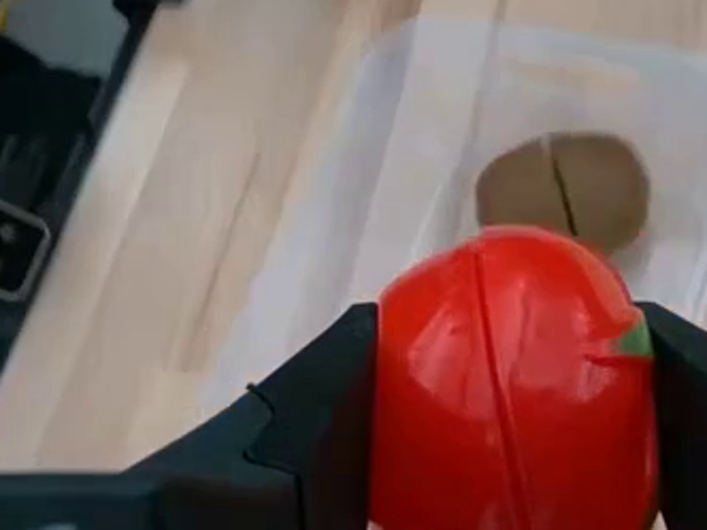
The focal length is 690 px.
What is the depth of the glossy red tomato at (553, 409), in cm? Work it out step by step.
True span ≈ 3.5 cm
Opposite edges: (375, 409), (652, 409)
Span in pixels = 652 − 375 = 277 px
Depth = focal length × true span / span in pixels = 690 × 3.5 / 277 = 8.7 cm
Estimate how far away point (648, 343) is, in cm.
9.1
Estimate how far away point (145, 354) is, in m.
0.326
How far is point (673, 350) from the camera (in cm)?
8.6
